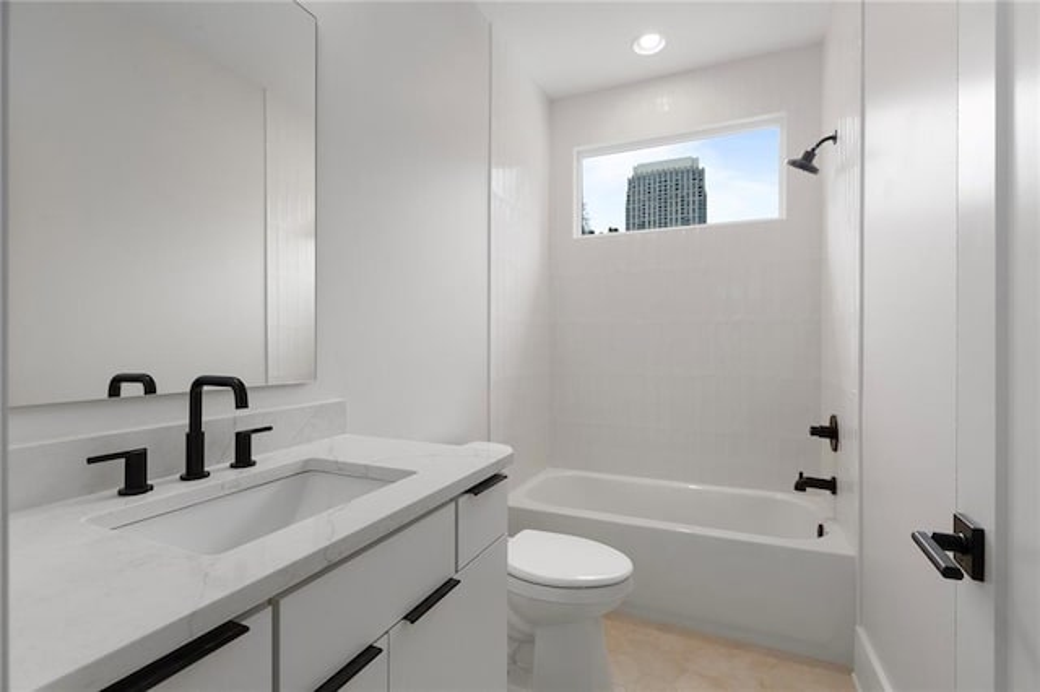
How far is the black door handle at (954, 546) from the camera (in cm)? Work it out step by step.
Edge pixels: (911, 538), (985, 538)
Physical size ≈ 9.3 cm
Apparent size = 985 - 911 = 74 px
Focal length ≈ 520 px
Depth = focal length * physical size / apparent size = 520 * 9.3 / 74 = 65.4 cm
